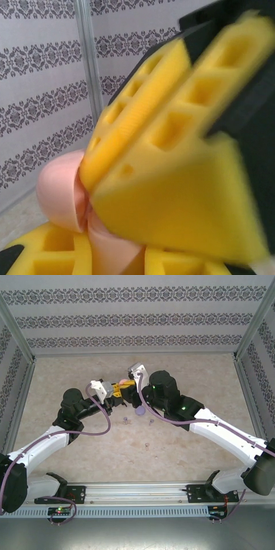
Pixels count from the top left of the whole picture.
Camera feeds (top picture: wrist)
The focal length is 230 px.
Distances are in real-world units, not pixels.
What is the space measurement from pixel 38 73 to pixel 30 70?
0.028 m

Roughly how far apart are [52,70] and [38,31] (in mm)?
111

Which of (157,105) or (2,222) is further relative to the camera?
(2,222)

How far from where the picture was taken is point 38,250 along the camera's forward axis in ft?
0.189

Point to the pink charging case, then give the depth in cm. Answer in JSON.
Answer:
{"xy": [60, 192], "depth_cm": 6.2}

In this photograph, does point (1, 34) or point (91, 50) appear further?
point (91, 50)

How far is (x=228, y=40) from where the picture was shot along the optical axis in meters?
0.058

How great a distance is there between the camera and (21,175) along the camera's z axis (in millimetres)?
600

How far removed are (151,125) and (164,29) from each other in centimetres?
68.9

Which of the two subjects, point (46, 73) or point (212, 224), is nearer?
point (212, 224)

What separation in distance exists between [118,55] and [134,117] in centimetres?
74.4

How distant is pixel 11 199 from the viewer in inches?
22.77

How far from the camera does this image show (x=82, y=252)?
5.8 centimetres

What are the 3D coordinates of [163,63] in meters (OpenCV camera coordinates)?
(0.009, -0.024, 0.076)

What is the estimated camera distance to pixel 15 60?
0.553 m

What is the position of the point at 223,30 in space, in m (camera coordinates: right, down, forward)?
(0.032, -0.040, 0.088)

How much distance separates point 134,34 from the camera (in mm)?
711

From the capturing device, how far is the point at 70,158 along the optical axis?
74mm
